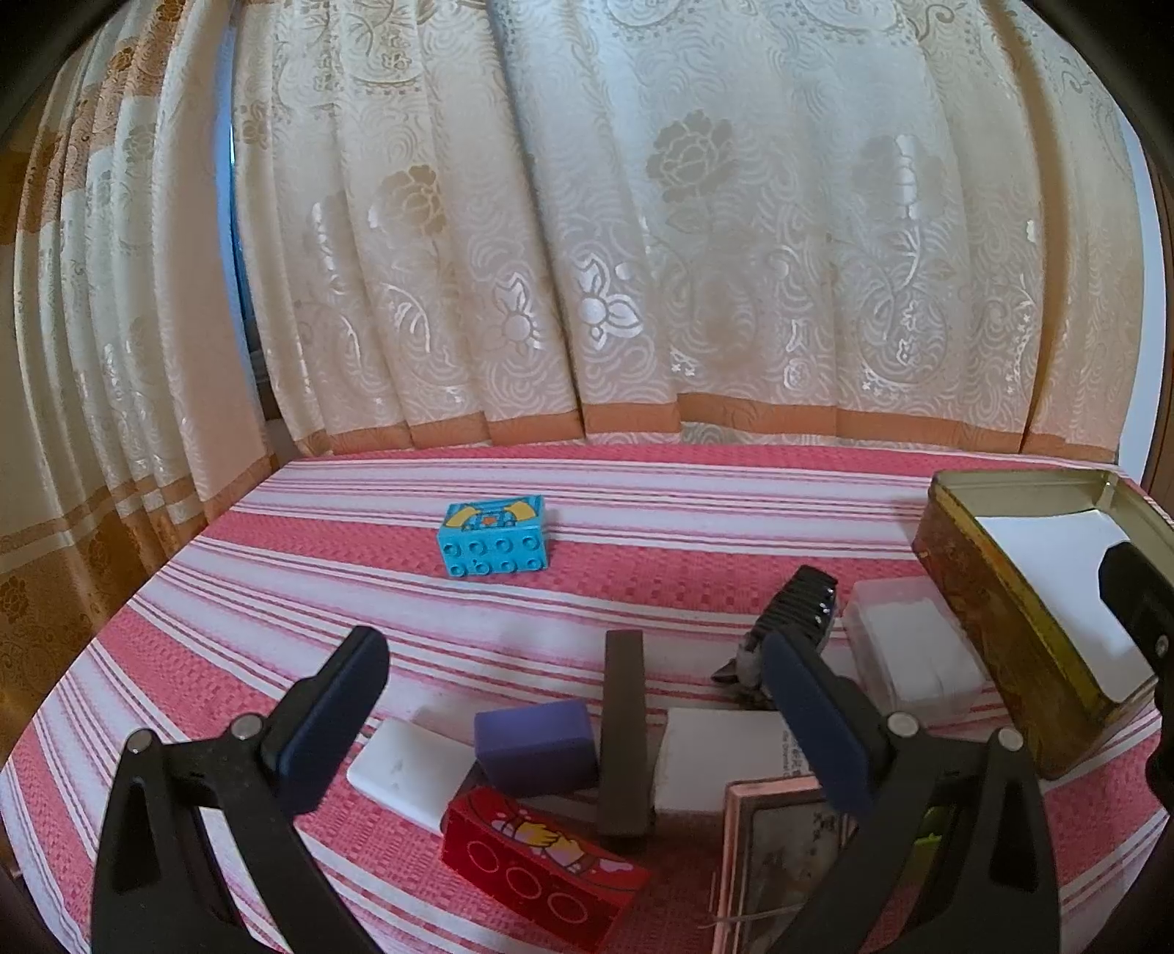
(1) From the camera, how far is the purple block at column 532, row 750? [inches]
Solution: around 5.1 inches
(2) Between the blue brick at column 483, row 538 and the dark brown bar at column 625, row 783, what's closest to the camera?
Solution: the dark brown bar
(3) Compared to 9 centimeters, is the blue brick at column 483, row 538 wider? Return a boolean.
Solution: false
